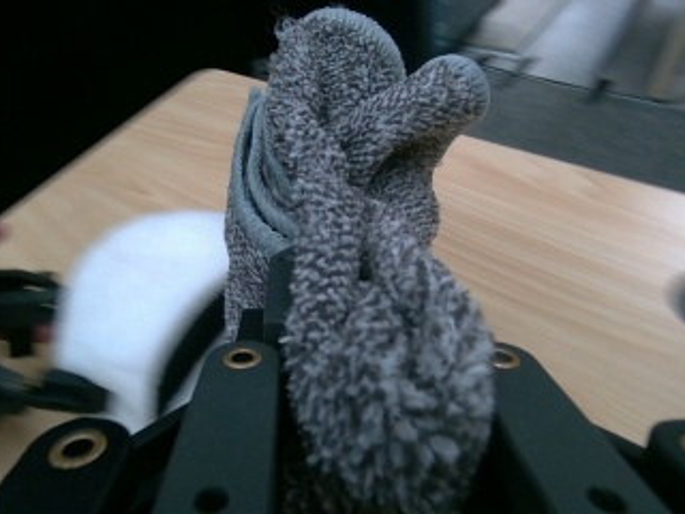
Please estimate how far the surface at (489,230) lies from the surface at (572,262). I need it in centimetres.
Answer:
about 5.8 centimetres
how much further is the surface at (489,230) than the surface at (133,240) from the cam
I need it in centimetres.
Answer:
about 10.0 centimetres
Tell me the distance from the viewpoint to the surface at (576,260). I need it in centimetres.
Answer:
about 31.8 centimetres
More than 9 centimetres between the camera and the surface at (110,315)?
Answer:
yes
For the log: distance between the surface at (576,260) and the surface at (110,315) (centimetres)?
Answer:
about 28.7 centimetres
